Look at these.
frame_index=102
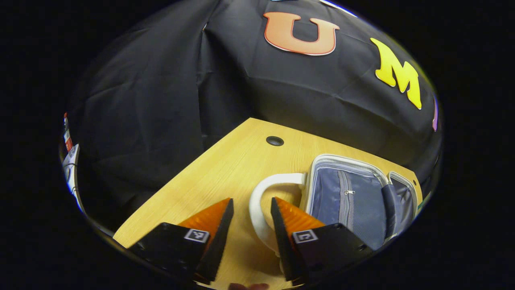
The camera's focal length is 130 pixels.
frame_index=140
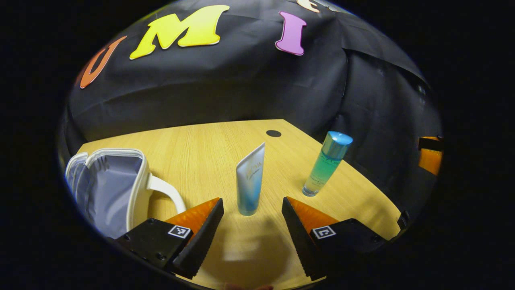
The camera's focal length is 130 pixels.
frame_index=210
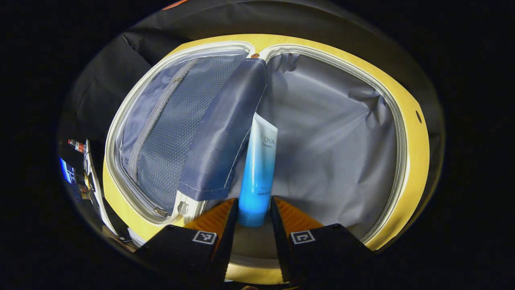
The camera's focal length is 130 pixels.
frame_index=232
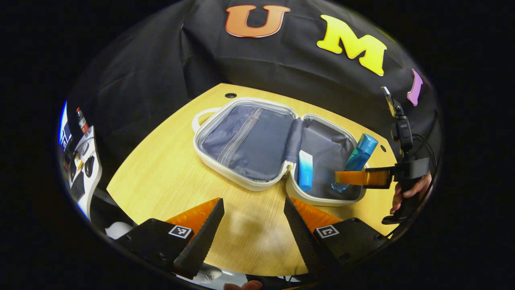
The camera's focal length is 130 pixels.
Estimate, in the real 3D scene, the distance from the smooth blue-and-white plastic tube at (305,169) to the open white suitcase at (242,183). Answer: 141 millimetres
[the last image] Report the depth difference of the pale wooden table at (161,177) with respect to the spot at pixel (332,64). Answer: -124 millimetres
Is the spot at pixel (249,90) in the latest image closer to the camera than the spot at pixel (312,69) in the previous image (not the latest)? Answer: no
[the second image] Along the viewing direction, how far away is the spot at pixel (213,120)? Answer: 429 millimetres
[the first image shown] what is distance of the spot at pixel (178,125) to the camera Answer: 385 millimetres
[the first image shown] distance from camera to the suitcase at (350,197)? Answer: 135 millimetres
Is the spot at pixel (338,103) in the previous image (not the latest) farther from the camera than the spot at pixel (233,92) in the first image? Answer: no
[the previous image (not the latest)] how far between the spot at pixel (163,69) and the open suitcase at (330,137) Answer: 312 millimetres
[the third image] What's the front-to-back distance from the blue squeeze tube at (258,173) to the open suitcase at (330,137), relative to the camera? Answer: 37 millimetres
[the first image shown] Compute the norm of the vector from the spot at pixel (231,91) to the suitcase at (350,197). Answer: 485 millimetres
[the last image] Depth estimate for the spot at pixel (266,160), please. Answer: 250 millimetres
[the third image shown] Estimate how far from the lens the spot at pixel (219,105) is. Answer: 103 millimetres
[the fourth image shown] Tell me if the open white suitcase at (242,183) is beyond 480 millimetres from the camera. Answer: no
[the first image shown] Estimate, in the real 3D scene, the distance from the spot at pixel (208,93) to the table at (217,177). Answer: 383 millimetres
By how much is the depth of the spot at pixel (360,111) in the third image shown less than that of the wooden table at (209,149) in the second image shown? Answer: 137 millimetres
